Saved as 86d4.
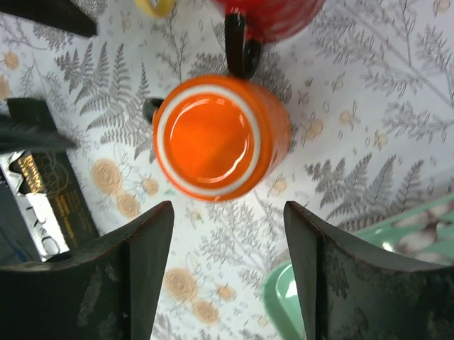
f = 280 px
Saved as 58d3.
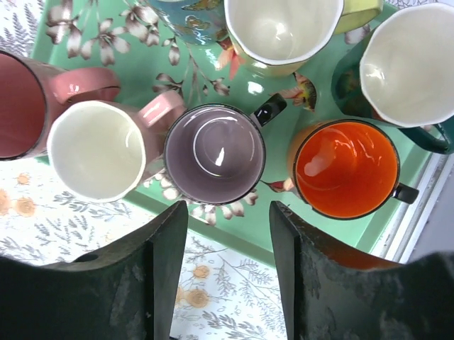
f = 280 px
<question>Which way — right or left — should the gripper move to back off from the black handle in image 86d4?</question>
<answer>Right.</answer>
